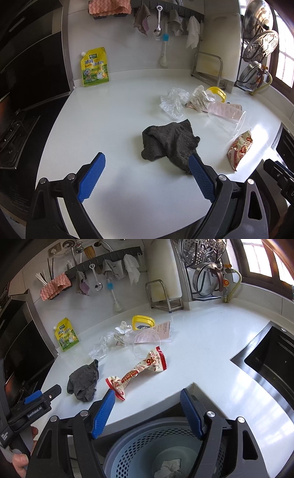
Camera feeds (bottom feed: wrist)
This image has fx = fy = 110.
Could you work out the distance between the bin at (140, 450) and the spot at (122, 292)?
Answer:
The estimated distance from the spot at (122, 292) to the bin at (140, 450) is 0.715 m.
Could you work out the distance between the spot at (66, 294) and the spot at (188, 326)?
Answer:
The estimated distance from the spot at (188, 326) to the spot at (66, 294) is 0.647 m.
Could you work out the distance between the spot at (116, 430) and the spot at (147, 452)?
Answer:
The estimated distance from the spot at (147, 452) to the spot at (116, 430) is 0.180 m.
